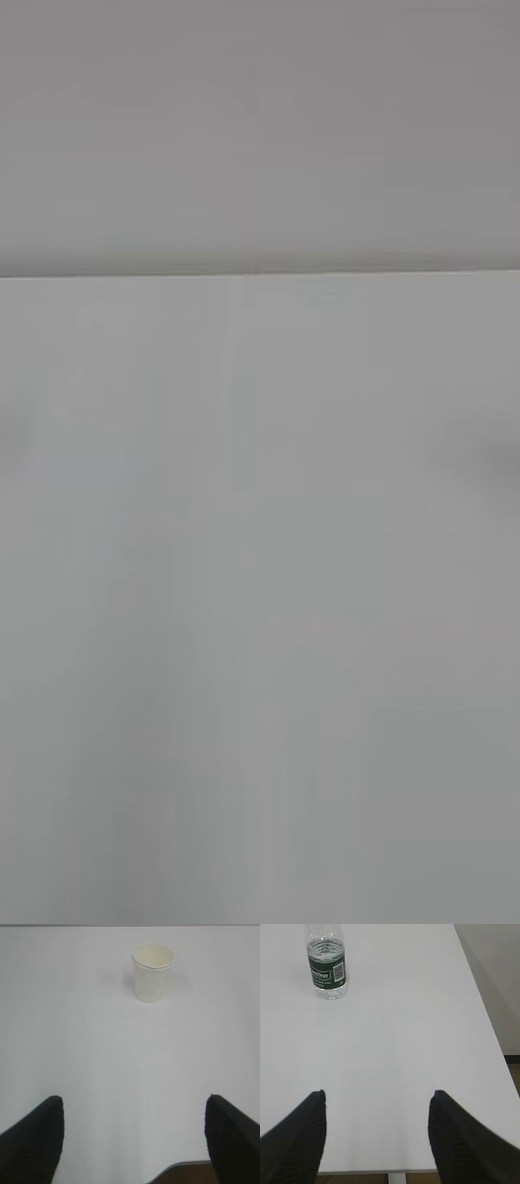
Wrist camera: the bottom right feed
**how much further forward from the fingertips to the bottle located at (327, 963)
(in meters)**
0.311 meters.

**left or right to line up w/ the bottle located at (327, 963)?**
Left.

